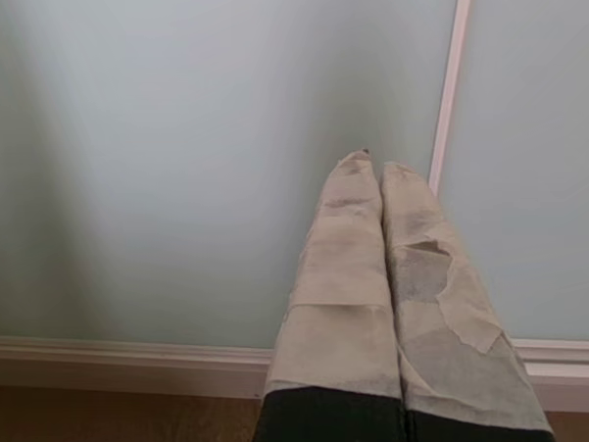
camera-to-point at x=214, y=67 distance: 25.9 inches
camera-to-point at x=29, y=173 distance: 29.5 inches
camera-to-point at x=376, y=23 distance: 24.4 inches
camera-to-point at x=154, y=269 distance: 32.5 inches
